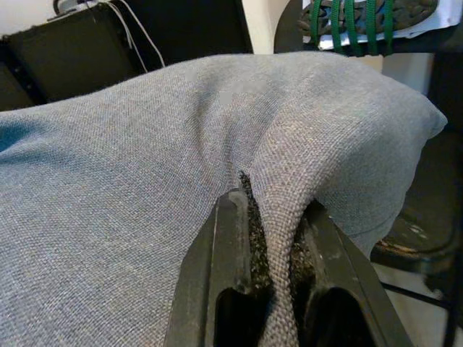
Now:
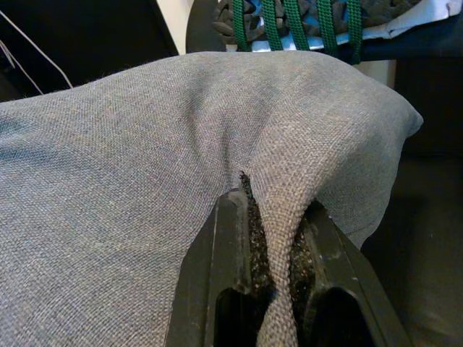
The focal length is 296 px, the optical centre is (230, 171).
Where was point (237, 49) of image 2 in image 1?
[310, 39]
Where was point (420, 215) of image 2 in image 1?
[423, 163]
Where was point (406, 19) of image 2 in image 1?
[421, 25]
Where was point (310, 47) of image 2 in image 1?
[359, 40]
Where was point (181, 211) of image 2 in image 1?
moved
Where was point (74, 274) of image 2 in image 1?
moved
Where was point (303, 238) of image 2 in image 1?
on the gripper
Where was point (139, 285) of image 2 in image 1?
moved
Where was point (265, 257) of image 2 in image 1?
on the gripper
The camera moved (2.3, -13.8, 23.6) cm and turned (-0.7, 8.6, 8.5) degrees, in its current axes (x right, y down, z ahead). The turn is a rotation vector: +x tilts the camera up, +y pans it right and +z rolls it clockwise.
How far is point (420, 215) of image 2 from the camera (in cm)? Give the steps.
Match in image 1: (423, 163)
Lens distortion: small
Corrected for the turn = (423, 163) rotated by (0.7, -8.6, -8.5) degrees = (362, 137)
Parallax in y = 137 - 215 = -78 px
Pixels from centre = 137 - 171 = -34 px
Depth = (focal length · move down - pixels from centre · move ahead) / parallax = (296 · (-13.8) - (-34) · 23.6) / (-78) = (-4084.8 - (-802.4)) / (-78) = -3282.4 / (-78) = 42.1 cm
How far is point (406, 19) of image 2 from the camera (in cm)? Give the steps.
Match in image 1: (421, 25)
Lens distortion: small
Corrected for the turn = (421, 25) rotated by (0.7, -8.6, -8.5) degrees = (343, 10)
Parallax in x = 343 - 406 = -63 px
Pixels from centre = 343 - 230 = 113 px
Depth = (focal length · move right - pixels from centre · move ahead) / parallax = (296 · 2.3 - 113 · 23.6) / (-63) = (680.8 - 2666.8) / (-63) = -1986 / (-63) = 31.5 cm
